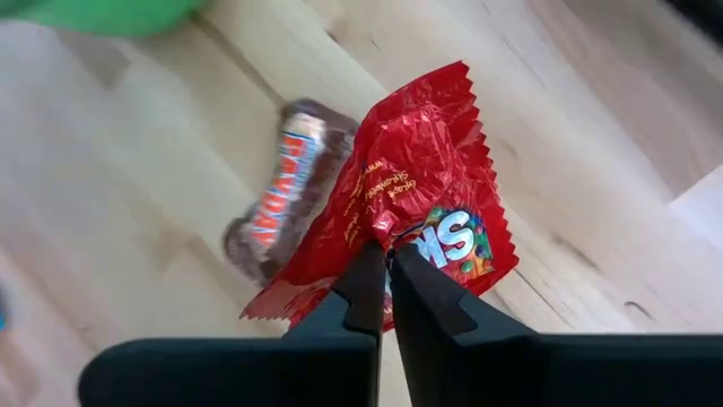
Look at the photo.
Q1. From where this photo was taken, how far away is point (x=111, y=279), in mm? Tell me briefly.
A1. Along the camera's viewing axis, point (x=111, y=279) is 234 millimeters out.

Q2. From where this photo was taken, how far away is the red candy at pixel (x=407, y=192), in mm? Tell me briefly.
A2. Along the camera's viewing axis, the red candy at pixel (x=407, y=192) is 100 millimeters out.

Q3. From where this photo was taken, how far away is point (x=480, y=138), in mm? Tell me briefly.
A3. Along the camera's viewing axis, point (x=480, y=138) is 102 millimeters out.

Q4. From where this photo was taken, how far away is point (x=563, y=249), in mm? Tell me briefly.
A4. Along the camera's viewing axis, point (x=563, y=249) is 162 millimeters out.

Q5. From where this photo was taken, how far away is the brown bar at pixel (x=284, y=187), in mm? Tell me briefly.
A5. Along the camera's viewing axis, the brown bar at pixel (x=284, y=187) is 168 millimeters out.

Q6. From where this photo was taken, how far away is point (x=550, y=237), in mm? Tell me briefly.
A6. Along the camera's viewing axis, point (x=550, y=237) is 163 millimeters out.

